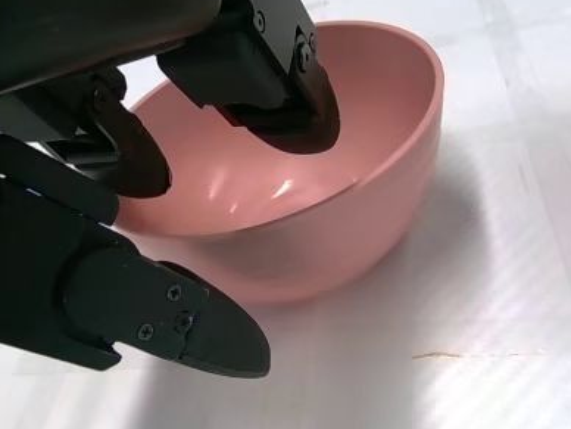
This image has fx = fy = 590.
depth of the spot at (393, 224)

0.163 metres

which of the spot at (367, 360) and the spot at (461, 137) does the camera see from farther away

the spot at (461, 137)

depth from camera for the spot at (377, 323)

0.182 metres

